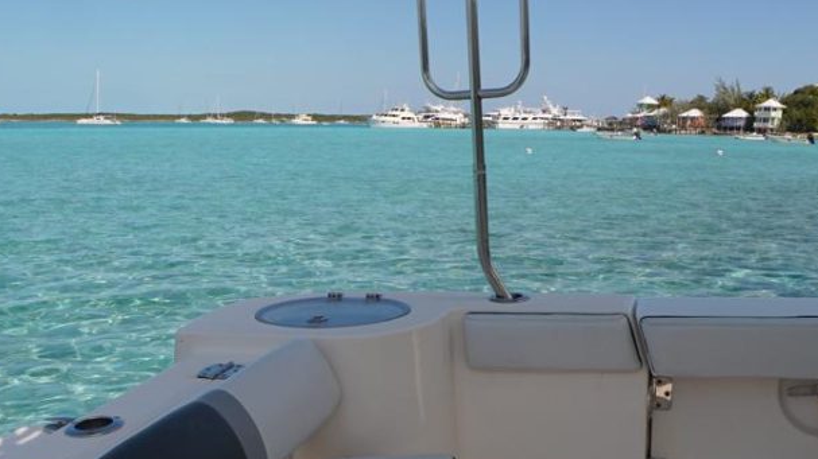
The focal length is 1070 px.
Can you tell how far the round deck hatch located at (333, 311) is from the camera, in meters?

2.518 m.

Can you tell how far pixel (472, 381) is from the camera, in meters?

2.469 m.

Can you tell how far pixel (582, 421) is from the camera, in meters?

2.437 m.

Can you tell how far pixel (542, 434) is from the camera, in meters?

2.469 m.

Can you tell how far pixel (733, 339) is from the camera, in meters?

2.267 m.

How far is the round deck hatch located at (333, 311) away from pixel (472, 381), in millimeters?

369 mm.

